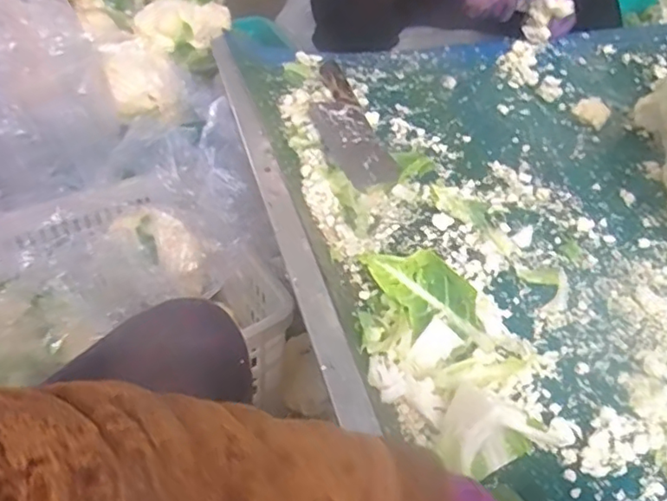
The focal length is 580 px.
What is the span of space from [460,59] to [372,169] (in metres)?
0.40

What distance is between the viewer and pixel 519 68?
39.62 inches

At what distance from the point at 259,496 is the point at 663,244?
636 mm

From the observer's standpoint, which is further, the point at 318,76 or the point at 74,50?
the point at 318,76

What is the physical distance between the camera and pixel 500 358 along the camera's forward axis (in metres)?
0.56

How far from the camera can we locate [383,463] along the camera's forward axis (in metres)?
0.33

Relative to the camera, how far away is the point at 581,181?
799mm

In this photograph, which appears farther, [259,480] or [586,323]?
[586,323]

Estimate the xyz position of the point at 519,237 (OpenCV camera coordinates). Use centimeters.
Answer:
(22.5, -1.6, 70.6)

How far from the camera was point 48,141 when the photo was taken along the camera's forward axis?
0.80m

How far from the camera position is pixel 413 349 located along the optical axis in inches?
22.28

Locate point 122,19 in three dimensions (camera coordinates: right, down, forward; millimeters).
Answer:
(-409, -447, 1130)

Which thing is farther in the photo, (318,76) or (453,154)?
(318,76)

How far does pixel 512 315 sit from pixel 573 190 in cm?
25.8

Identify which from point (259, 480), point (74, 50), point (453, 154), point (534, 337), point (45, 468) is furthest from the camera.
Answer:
point (453, 154)

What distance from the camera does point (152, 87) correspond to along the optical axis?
2.996 ft

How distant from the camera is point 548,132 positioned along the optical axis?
88.2cm

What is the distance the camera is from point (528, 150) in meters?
0.84

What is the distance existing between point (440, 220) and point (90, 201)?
516mm

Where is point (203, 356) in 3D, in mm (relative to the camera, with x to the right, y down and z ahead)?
(-103, 84, 459)

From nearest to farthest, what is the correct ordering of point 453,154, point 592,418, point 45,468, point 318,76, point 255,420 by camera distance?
point 45,468
point 255,420
point 592,418
point 453,154
point 318,76

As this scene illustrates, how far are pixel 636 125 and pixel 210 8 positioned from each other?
2.475ft

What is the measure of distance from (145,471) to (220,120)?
0.61 m
